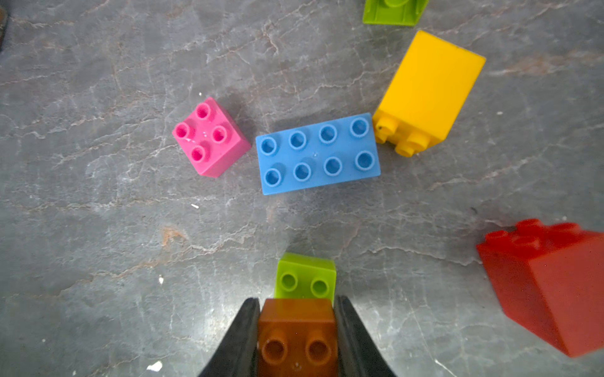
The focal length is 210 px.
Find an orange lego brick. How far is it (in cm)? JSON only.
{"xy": [296, 322], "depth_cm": 8.0}
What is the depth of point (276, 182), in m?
0.117
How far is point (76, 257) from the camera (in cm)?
15.4
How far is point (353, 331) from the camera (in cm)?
7.1
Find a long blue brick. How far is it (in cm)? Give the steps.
Position in the image: (324, 153)
Edge pixels: (259, 164), (375, 144)
Span in the image = sqrt((375 - 259)**2 + (164 - 144)**2) = 118 px
True span ~ 6.4 cm
Depth = focal length * true span / span in the image = 210 * 6.4 / 118 = 11.4 cm
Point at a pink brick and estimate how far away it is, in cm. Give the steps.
Position in the image: (212, 142)
Edge pixels: (188, 157), (232, 120)
Span in the image = sqrt((232 - 188)**2 + (157 - 120)**2) = 57 px
True span ~ 3.2 cm
Depth = focal length * true span / span in the image = 210 * 3.2 / 57 = 11.8 cm
